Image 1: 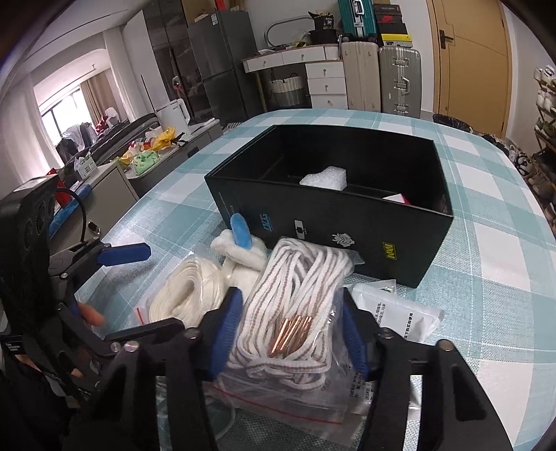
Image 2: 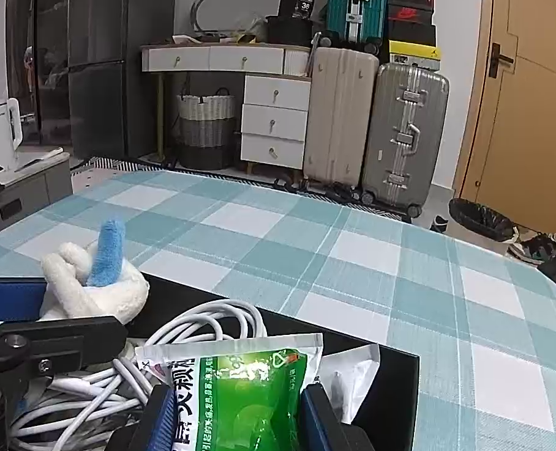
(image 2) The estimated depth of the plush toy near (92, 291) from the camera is 0.13 meters.
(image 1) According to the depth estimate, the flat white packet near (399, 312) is 0.10 meters from the camera.
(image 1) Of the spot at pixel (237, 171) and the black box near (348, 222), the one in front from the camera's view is the black box near (348, 222).
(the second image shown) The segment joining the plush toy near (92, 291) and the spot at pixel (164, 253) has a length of 0.22 meters.
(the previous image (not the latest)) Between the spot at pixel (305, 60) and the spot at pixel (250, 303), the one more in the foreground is the spot at pixel (250, 303).
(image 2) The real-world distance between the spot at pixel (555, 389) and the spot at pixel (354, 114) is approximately 1.67 meters.
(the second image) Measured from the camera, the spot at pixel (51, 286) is 0.13 meters away.
